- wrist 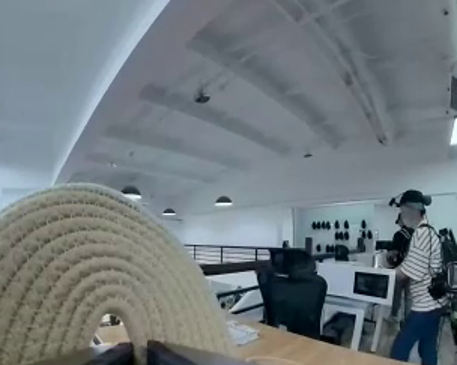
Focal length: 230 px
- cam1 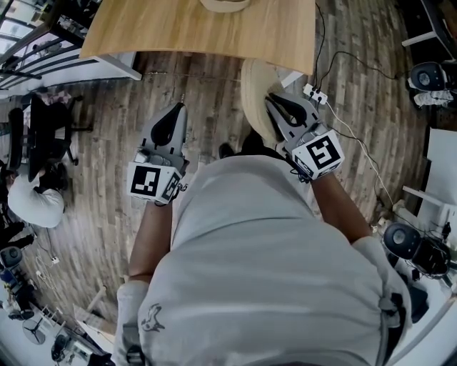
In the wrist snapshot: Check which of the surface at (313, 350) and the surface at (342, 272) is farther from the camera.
the surface at (342, 272)

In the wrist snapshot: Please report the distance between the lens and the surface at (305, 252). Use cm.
approx. 138 cm

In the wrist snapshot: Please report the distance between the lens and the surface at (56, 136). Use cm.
approx. 414 cm

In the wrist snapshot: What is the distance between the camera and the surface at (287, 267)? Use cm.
approx. 140 cm

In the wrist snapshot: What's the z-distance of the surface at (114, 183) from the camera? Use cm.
approx. 651 cm

